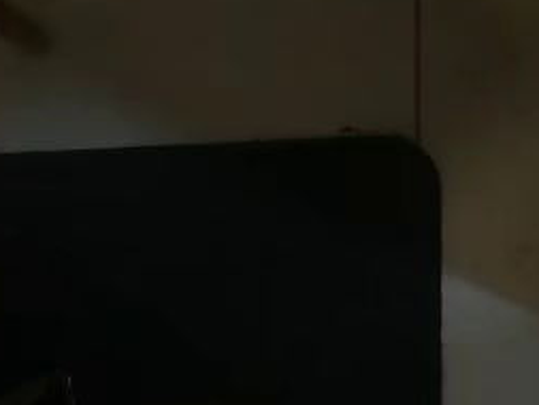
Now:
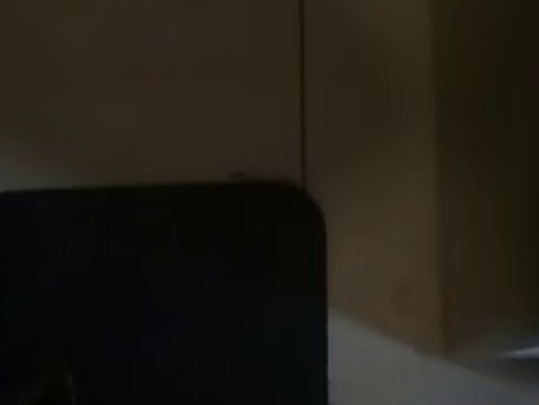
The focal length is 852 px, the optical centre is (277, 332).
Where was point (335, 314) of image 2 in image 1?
[449, 276]
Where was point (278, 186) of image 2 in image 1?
[390, 141]
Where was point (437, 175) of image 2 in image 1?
out of view
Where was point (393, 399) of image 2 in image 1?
[510, 364]
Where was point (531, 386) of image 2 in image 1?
out of view
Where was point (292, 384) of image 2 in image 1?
[404, 347]
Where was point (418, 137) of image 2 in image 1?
out of view
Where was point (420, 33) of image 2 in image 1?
out of view
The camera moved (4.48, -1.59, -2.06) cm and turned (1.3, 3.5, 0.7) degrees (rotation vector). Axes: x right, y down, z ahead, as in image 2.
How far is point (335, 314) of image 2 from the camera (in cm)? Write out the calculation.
Match in image 1: (449, 276)
Lens distortion: small
With the camera's turn undone = (449, 276) rotated by (-1.3, -3.5, -0.7) degrees = (395, 294)
Shift in x = 395 - 335 = 60 px
Pixels from centre = 395 - 277 = 118 px
Depth = (focal length · move right - pixels from centre · move ahead) / shift = (852 · 4.48 - 118 · (-2.06)) / 60 = (3816.96 - (-243.08)) / 60 = 4060.04 / 60 = 67.7 cm
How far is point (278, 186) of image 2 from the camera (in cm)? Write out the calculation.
Match in image 1: (390, 141)
Lens distortion: small
With the camera's turn undone = (390, 141) rotated by (-1.3, -3.5, -0.7) degrees = (335, 161)
Shift in x = 335 - 278 = 57 px
Pixels from centre = 335 - 277 = 58 px
Depth = (focal length · move right - pixels from centre · move ahead) / shift = (852 · 4.48 - 58 · (-2.06)) / 57 = (3816.96 - (-119.48)) / 57 = 3936.44 / 57 = 69.1 cm
